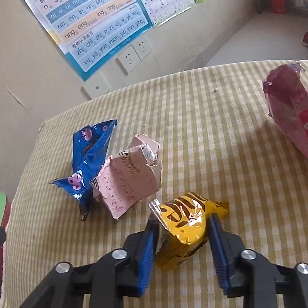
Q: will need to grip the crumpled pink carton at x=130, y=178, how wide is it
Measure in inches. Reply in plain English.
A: The width across the crumpled pink carton at x=130, y=178 works out to 2.3 in.
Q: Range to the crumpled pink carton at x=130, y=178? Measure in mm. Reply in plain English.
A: Seen from the camera, the crumpled pink carton at x=130, y=178 lies at a depth of 155 mm.
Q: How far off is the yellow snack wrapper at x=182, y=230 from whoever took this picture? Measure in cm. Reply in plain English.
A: The yellow snack wrapper at x=182, y=230 is at a depth of 10.1 cm.
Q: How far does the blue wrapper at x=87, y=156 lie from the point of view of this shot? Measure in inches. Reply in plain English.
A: The blue wrapper at x=87, y=156 has a depth from the camera of 6.9 in.
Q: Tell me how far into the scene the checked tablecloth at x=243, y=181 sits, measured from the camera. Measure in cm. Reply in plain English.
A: From the viewpoint of this photo, the checked tablecloth at x=243, y=181 is 15.0 cm away.
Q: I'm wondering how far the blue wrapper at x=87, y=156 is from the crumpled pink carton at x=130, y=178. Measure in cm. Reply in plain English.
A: The crumpled pink carton at x=130, y=178 and the blue wrapper at x=87, y=156 are 6.1 cm apart.
